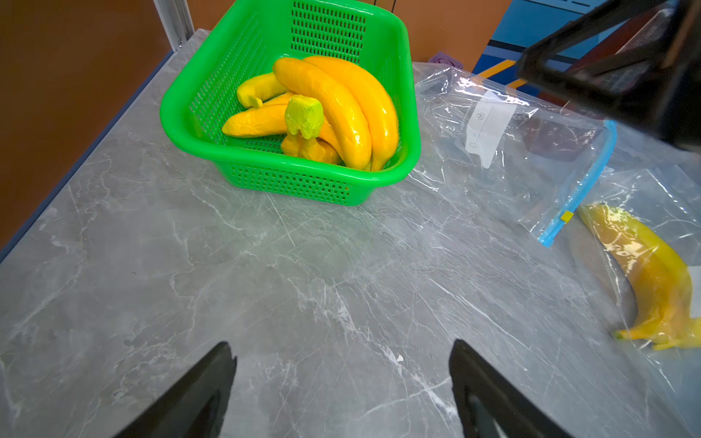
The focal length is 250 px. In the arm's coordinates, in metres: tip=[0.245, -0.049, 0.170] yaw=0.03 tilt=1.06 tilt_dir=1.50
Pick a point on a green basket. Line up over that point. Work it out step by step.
Green basket: pixel (288, 181)
Spot straight below the gripper: (314, 372)
Offset right in the image ≈ -0.042 m
Offset up in the image ≈ 0.168 m
Image right, in the arm's axes = (cos(yaw), sin(yaw)) = (cos(0.03), sin(0.03)) = (1.000, 0.030)
Image up, in the arm's axes = (-sin(yaw), cos(yaw)) = (-0.030, 1.000)
Move = offset right × image right + offset up × image up = -0.042 × (1.000, 0.030) + 0.168 × (-0.030, 1.000) = (-0.047, 0.167) m
New position = tip + move = (0.245, -0.049) + (-0.047, 0.167) = (0.198, 0.118) m
Distance to move = √((-0.047)² + 0.167²) = 0.173 m
Lined up to begin with (within 0.02 m)? 0.173 ≥ 0.02, so no
